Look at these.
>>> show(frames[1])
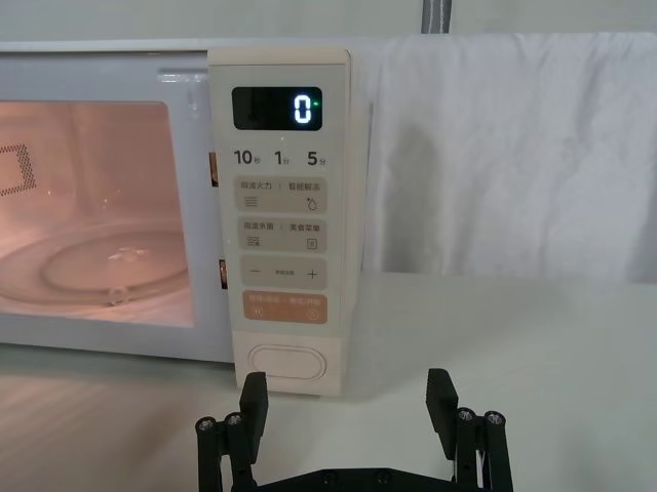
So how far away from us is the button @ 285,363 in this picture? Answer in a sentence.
Looking through the camera, the button @ 285,363 is about 297 mm away.
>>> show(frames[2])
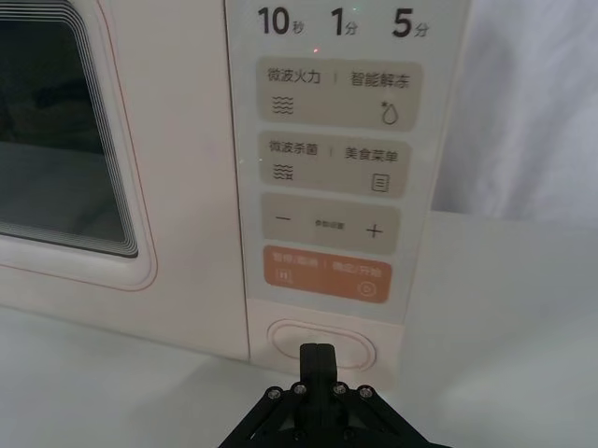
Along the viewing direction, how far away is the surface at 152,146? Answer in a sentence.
Seen from the camera, the surface at 152,146 lies at a depth of 160 mm.
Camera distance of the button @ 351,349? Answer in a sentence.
In camera coordinates, the button @ 351,349 has a depth of 189 mm.
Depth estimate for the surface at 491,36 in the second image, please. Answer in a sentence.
The surface at 491,36 in the second image has a depth from the camera of 396 mm.
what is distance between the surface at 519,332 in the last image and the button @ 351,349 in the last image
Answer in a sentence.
A straight line from the surface at 519,332 in the last image to the button @ 351,349 in the last image would be 148 mm long.
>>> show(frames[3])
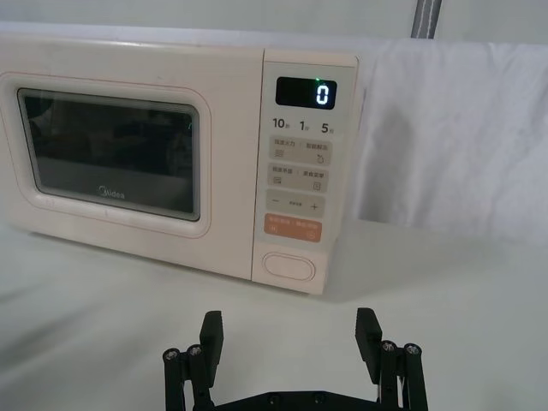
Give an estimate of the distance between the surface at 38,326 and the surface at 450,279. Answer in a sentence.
The distance of the surface at 38,326 from the surface at 450,279 is about 469 mm.
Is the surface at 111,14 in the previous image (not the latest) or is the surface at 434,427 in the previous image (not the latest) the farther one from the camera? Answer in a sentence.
Measured from the camera, the farther of the surface at 111,14 in the previous image (not the latest) and the surface at 434,427 in the previous image (not the latest) is the surface at 434,427 in the previous image (not the latest).
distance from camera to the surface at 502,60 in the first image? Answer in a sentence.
The depth at the surface at 502,60 in the first image is 518 mm.
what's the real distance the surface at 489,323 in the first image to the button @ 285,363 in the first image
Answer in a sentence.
The vector from the surface at 489,323 in the first image to the button @ 285,363 in the first image has a length of 243 mm.
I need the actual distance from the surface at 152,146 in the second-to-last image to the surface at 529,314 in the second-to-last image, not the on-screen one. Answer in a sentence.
The distance separating the surface at 152,146 in the second-to-last image and the surface at 529,314 in the second-to-last image is roughly 284 mm.
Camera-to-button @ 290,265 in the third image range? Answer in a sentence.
The range from the camera to the button @ 290,265 in the third image is 358 mm.
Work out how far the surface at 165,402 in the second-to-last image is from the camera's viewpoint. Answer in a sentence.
The camera sees the surface at 165,402 in the second-to-last image at a depth of 208 mm.
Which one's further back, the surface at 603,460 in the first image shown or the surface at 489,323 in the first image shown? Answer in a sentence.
Seen from the camera, of the surface at 603,460 in the first image shown and the surface at 489,323 in the first image shown the further one is the surface at 489,323 in the first image shown.
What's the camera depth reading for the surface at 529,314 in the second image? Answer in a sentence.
Along the camera's viewing axis, the surface at 529,314 in the second image is 276 mm out.
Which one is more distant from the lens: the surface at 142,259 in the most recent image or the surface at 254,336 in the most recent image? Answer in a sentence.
For the surface at 142,259 in the most recent image versus the surface at 254,336 in the most recent image, the deeper object is the surface at 142,259 in the most recent image.
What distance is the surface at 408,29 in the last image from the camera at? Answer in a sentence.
The estimated depth of the surface at 408,29 in the last image from the camera is 690 mm.
